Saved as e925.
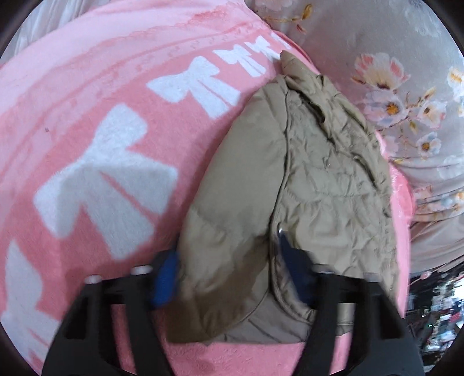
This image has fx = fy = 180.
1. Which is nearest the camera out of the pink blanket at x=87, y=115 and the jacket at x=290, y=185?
The pink blanket.
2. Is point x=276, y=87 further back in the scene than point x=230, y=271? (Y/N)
Y.
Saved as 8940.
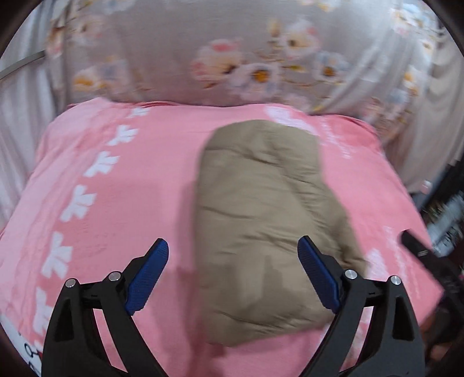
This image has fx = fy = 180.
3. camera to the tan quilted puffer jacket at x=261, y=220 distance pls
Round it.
Approximately 8 inches.
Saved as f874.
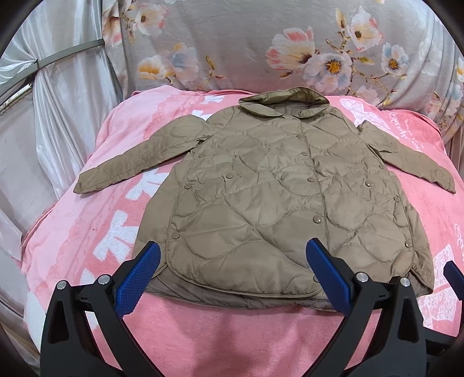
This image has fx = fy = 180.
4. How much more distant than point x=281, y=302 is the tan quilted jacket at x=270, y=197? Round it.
Approximately 4 inches.
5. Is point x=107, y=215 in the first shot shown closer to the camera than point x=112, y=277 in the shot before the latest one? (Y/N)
N.
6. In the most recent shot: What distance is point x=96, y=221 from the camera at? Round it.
Approximately 12 inches.
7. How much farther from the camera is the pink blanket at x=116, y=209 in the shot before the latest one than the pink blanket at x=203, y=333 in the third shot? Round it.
6 inches.
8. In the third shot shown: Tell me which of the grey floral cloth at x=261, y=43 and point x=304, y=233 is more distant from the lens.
The grey floral cloth at x=261, y=43.
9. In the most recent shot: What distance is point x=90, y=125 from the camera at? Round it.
Approximately 20 inches.
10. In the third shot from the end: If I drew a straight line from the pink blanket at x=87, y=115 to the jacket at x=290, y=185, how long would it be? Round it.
Approximately 8 inches.
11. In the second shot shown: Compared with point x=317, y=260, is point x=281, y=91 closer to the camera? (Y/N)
N.
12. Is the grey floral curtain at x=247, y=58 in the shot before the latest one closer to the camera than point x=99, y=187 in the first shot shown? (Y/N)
N.
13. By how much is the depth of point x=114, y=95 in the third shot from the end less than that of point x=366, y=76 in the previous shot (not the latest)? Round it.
15 inches.
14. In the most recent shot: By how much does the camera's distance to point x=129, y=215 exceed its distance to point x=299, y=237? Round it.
Approximately 4 inches.
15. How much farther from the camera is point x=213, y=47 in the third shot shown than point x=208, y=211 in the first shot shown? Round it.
15 inches.
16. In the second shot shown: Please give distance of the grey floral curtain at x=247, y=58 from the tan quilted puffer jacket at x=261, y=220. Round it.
Approximately 23 inches.
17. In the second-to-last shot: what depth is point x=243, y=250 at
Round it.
Approximately 7 inches.
